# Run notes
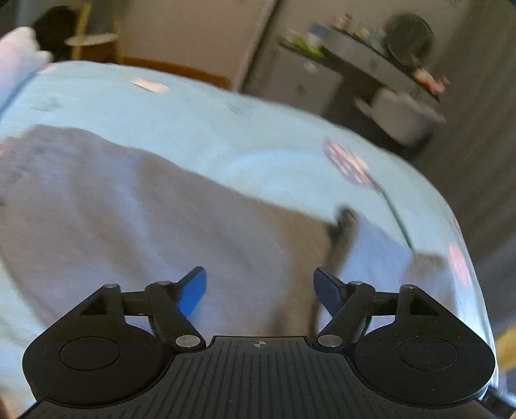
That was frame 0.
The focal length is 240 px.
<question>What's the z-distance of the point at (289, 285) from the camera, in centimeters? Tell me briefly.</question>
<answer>Roughly 23 cm from the viewpoint.</answer>
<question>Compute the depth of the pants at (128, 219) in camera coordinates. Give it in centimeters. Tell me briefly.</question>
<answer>Maybe 19 cm.</answer>
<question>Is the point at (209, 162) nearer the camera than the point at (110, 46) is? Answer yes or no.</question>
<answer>Yes.</answer>
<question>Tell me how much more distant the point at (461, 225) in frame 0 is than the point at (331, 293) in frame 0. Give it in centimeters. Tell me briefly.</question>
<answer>90 cm more distance.</answer>
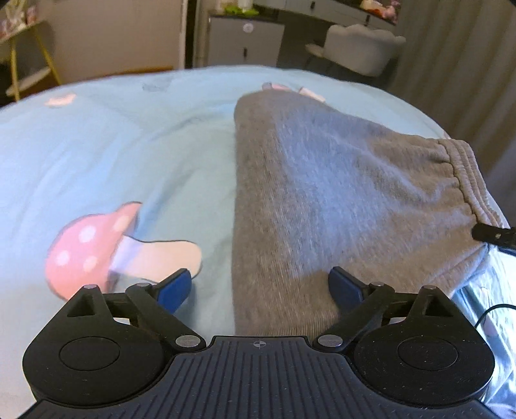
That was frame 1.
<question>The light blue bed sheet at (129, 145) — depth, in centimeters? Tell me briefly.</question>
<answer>25 cm.</answer>
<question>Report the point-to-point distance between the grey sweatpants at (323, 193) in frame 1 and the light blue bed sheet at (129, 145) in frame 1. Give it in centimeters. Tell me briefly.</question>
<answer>About 22 cm.</answer>
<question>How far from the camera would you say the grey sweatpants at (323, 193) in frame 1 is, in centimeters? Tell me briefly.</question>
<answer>Close to 18 cm.</answer>
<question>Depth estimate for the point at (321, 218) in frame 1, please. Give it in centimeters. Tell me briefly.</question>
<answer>I'd say 17 cm.</answer>
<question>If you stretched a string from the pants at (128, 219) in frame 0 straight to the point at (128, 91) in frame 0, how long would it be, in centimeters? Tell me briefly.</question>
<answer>Close to 32 cm.</answer>
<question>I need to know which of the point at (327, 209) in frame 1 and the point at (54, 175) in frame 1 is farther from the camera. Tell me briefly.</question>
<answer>the point at (54, 175) in frame 1</answer>
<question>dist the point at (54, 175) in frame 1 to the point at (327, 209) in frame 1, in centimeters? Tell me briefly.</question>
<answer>About 30 cm.</answer>
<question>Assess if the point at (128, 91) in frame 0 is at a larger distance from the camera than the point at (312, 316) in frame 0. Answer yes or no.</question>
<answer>Yes.</answer>
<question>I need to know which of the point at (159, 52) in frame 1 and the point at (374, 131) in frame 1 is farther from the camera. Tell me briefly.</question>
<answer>It would be the point at (159, 52) in frame 1.</answer>
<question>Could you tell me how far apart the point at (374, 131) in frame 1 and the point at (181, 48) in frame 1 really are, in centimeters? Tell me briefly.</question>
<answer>~140 cm</answer>
